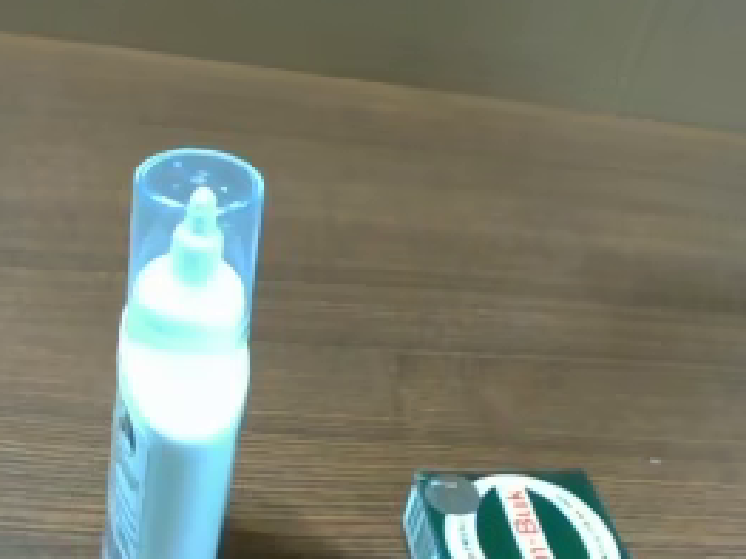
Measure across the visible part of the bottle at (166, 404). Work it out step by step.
Actual size ≈ 2.8 cm
Opposite edges: (118, 401), (242, 411)
Apparent size = √((242 − 118)² + (411 − 401)²) = 124 px
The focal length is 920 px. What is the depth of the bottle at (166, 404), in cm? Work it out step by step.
Distance = focal length × actual size ÷ apparent size = 920 × 2.8 ÷ 124 = 20.8 cm
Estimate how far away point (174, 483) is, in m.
0.215
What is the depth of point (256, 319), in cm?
39.2
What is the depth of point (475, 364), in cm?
39.4
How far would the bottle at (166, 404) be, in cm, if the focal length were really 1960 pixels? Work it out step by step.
Distance = focal length × actual size ÷ apparent size = 1960 × 2.8 ÷ 124 = 44.3 cm
